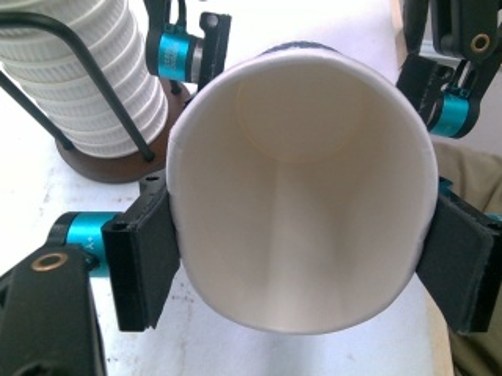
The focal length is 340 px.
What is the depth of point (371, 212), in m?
0.10
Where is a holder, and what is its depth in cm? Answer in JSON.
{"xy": [107, 169], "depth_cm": 24.2}
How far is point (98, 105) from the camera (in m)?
0.20
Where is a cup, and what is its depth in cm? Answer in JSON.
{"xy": [300, 168], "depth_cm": 14.2}
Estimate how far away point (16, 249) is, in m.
0.23
